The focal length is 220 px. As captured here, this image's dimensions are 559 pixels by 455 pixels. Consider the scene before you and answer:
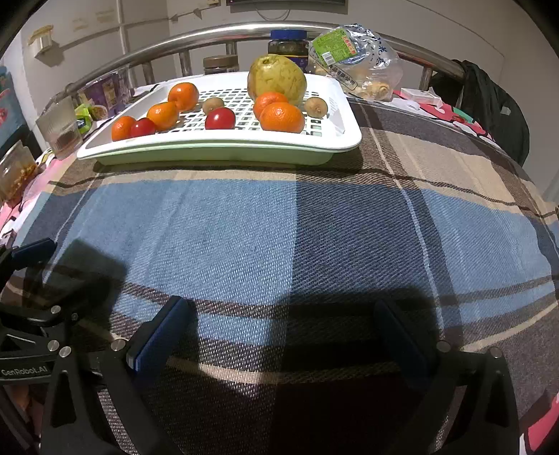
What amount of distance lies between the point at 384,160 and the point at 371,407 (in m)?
0.205

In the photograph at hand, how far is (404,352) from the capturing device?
2.68 inches

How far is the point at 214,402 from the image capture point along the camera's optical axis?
76 mm

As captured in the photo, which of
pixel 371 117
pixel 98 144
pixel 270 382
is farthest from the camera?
pixel 371 117

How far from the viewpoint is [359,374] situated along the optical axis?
0.278ft

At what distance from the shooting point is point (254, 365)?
0.090m

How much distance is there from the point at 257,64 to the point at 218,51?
41.7 cm

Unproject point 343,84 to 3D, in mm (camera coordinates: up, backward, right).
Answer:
(255, -322, 114)

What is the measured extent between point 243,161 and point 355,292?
0.459 ft

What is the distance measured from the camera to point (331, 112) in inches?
9.11

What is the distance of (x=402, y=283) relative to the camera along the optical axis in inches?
4.58

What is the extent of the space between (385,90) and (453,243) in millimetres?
328

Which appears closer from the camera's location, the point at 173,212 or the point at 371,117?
the point at 173,212

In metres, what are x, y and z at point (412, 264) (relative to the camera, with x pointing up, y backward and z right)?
(-0.023, -0.124, 0.087)

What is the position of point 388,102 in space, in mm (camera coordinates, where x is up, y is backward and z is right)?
(244, -342, 211)

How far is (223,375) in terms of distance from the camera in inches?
3.37

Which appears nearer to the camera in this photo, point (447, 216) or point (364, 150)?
point (447, 216)

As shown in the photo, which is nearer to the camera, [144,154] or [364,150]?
[144,154]

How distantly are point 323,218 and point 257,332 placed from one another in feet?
0.281

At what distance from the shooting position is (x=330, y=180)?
0.174 meters

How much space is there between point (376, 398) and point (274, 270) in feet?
0.297

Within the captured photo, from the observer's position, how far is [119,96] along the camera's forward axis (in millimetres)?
322

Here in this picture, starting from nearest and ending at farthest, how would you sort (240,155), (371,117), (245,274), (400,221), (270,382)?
(270,382), (245,274), (400,221), (240,155), (371,117)
